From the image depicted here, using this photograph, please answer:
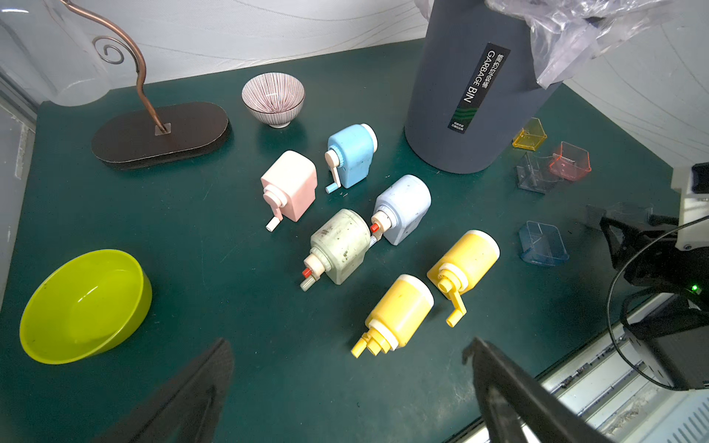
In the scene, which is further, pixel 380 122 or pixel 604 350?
pixel 380 122

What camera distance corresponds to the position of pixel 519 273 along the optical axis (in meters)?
0.375

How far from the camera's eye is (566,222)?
427 millimetres

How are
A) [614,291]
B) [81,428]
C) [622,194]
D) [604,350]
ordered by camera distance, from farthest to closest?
[622,194] > [614,291] > [604,350] > [81,428]

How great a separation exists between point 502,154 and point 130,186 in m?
0.671

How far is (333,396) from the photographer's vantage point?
0.938 feet

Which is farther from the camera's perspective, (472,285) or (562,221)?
(562,221)

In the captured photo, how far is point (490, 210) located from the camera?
427 mm

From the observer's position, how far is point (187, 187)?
407 mm

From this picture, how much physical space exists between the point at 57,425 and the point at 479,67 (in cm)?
59.5

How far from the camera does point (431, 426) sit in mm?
279

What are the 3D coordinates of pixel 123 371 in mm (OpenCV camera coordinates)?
(-259, 168, 283)

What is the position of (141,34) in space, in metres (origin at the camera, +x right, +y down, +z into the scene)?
(-0.397, -0.319, 0.472)

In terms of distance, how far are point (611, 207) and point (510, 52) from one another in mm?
374

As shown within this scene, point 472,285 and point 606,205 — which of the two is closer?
point 472,285

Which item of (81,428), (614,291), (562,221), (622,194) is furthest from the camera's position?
(622,194)

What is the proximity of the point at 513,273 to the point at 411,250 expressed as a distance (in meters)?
0.156

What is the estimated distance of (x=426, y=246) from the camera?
0.387 m

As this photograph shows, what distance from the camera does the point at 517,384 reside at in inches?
2.66

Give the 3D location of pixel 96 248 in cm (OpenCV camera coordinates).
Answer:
(-35.7, 4.5, 34.8)

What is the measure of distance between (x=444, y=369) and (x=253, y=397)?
22.7cm

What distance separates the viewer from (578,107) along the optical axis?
590mm

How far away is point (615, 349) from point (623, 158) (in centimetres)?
39.2
